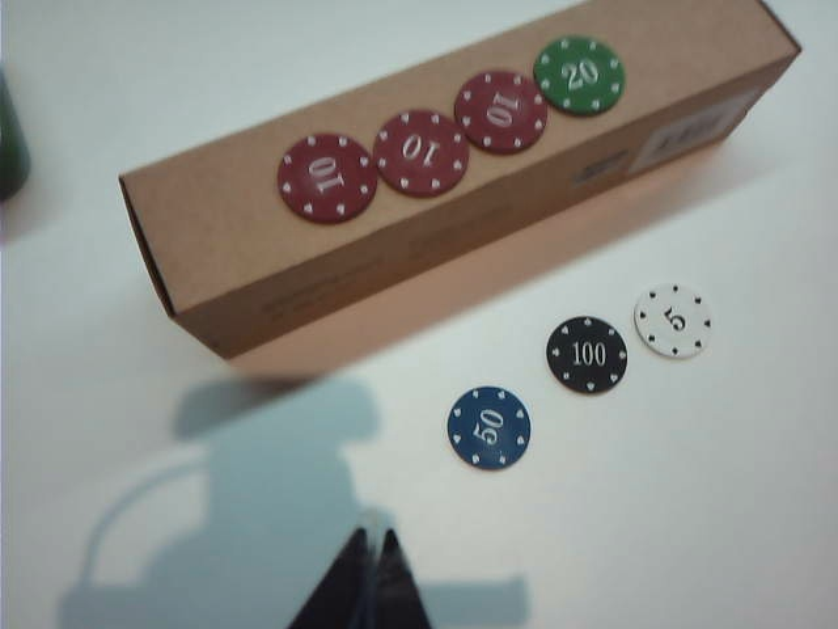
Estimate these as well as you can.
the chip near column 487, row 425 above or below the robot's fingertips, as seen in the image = above
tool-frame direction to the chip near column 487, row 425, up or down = down
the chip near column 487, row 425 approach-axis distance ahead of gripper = 153mm
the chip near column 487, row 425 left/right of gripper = right
